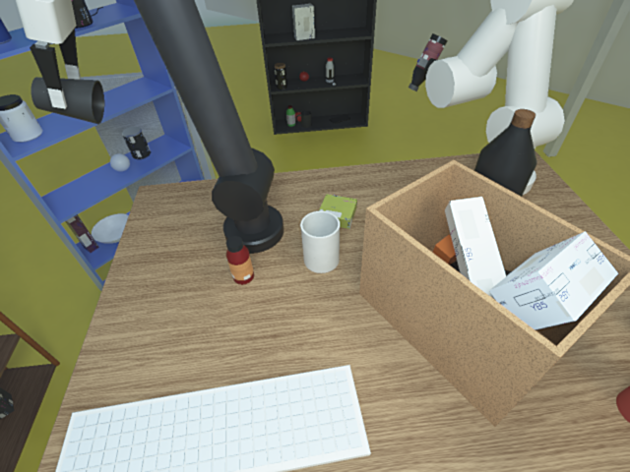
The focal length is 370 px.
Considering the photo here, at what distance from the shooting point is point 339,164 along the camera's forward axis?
2299mm

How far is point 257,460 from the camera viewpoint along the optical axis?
0.510 metres

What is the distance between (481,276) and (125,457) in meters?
0.560

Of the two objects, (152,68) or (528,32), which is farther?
(152,68)

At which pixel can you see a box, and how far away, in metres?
(474, 243), 0.542 metres

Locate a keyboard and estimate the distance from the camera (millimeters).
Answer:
[224,429], 542 millimeters

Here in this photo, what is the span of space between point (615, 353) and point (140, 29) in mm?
1564

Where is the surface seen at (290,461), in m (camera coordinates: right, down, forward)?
(-0.033, 0.310, 0.510)

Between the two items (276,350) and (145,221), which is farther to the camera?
(145,221)

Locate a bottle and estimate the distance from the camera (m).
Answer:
(429, 52), 1.046 m

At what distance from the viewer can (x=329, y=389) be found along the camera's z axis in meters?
0.574

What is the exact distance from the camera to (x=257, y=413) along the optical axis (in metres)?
0.553

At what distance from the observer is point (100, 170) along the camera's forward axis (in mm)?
1452

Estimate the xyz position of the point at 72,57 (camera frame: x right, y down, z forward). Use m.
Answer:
(-0.418, -0.308, 0.640)

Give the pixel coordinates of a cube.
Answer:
(445, 250)

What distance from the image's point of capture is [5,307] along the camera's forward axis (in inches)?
64.60

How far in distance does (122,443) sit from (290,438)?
0.241 meters

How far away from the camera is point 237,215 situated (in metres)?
0.734

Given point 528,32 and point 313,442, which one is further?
point 528,32

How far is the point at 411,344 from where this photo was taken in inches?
25.05

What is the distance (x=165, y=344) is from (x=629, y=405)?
0.727 m
